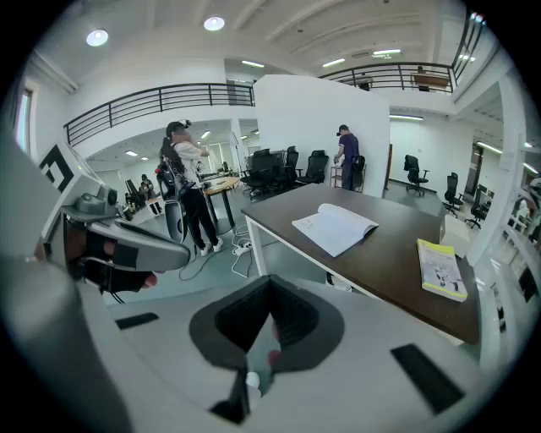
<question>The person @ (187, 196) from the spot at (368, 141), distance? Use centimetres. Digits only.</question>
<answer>323</answer>
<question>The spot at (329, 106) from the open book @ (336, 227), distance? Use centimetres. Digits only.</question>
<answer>310</answer>
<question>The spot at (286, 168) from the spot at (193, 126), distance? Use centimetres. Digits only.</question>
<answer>341</answer>
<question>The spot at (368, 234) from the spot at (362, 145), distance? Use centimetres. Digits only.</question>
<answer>265</answer>
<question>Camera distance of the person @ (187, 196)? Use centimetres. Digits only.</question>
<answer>129</answer>
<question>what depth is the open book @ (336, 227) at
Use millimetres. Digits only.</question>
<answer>540</answer>
